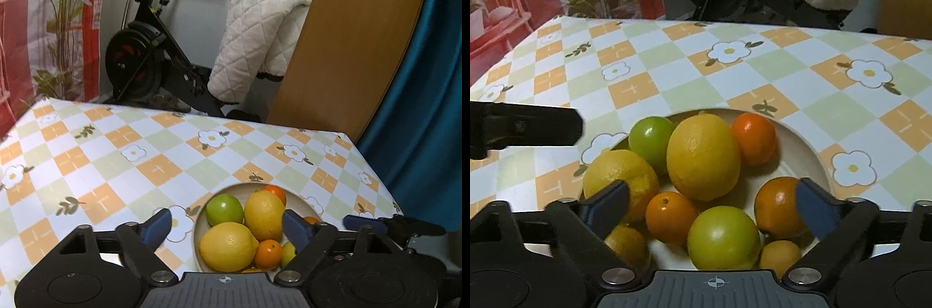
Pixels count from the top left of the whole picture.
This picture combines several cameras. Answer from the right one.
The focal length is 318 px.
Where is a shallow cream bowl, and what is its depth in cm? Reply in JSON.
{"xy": [805, 151], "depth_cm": 23.8}
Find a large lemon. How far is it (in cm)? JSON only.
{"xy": [704, 156], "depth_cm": 20.9}
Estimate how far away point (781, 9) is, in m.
1.122
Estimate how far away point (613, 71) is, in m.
0.411
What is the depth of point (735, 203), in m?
0.235
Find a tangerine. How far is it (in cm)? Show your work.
Position in the image: (754, 138)
Endpoints: (747, 112), (765, 164)
Apparent size = √((765 − 747)² + (164 − 112)²) = 55 px
Actual size ≈ 4.4 cm
Distance from the camera = focal length × actual size ÷ apparent size = 318 × 4.4 ÷ 55 = 25.4 cm
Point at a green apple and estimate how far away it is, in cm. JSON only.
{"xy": [651, 136], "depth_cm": 24.5}
